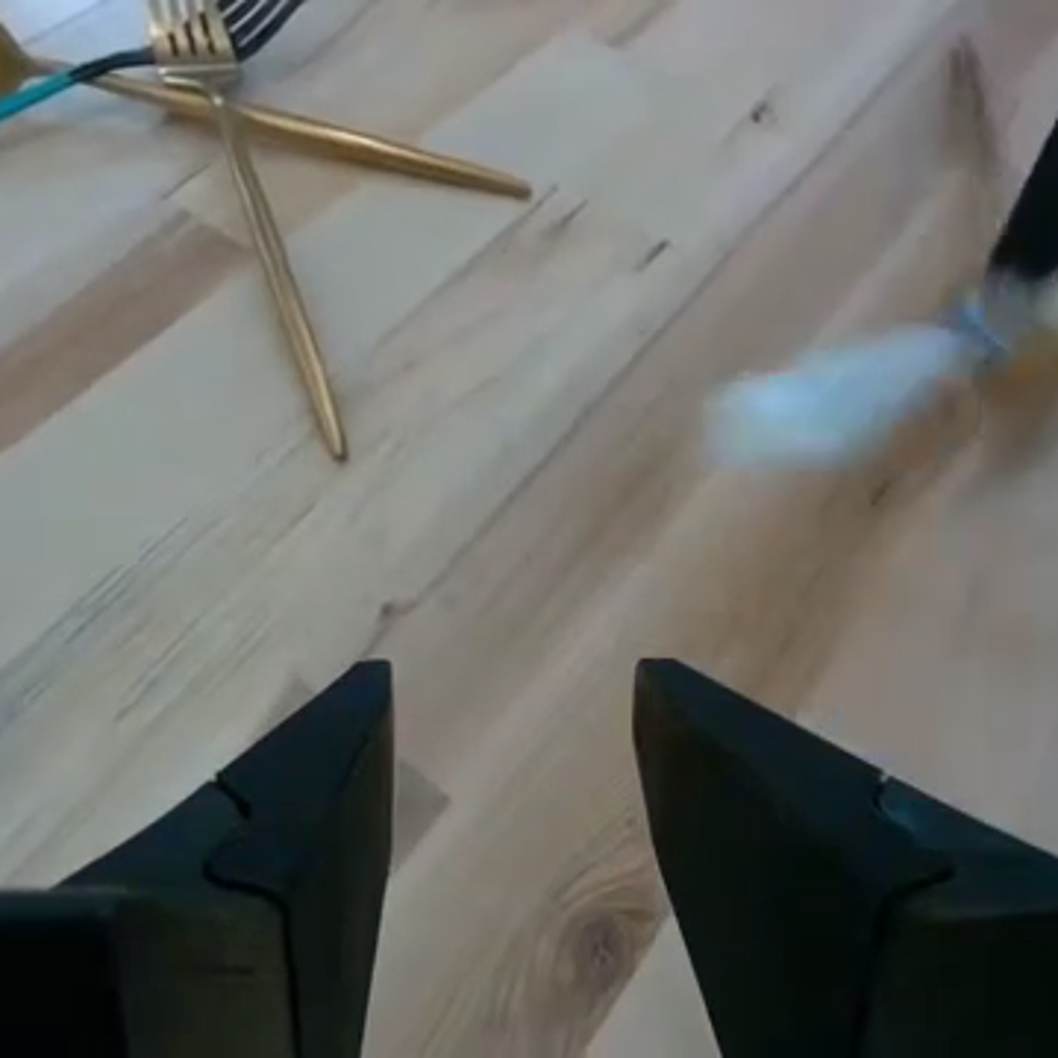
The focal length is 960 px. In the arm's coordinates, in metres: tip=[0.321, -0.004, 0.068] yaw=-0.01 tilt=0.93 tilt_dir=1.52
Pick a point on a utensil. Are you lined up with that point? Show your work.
Utensil: at (847, 392)
Where the gripper would land if lowered vertically: (463, 876)
Gap right in the image ≈ 0.100 m
Gap up in the image ≈ 0.119 m
Image right, in the arm's axes = (cos(yaw), sin(yaw)) = (cos(-0.01), sin(-0.01)) = (1.000, -0.010)
Image up, in the arm's axes = (-sin(yaw), cos(yaw)) = (0.010, 1.000)
Move = gap right · image right + gap up · image up = 0.100 · (1.000, -0.010) + 0.119 · (0.010, 1.000) = (0.101, 0.118) m
Target = tip + move = (0.321, -0.004) + (0.101, 0.118) = (0.422, 0.114) m
Distance to move = √(0.101² + 0.118²) = 0.155 m
Lined up (within 0.02 m)? 0.155 ≥ 0.02, so no
